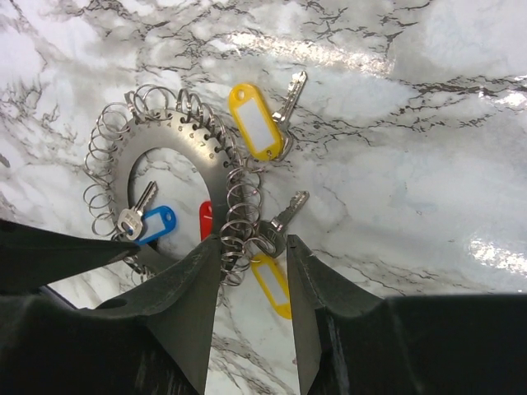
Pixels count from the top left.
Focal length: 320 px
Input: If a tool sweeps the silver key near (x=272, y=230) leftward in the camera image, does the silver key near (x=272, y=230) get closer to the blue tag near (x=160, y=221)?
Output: Yes.
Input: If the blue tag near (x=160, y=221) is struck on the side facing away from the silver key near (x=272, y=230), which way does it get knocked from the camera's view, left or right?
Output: Right.
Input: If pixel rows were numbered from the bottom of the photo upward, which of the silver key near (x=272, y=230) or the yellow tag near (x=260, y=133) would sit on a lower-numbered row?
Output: The silver key.
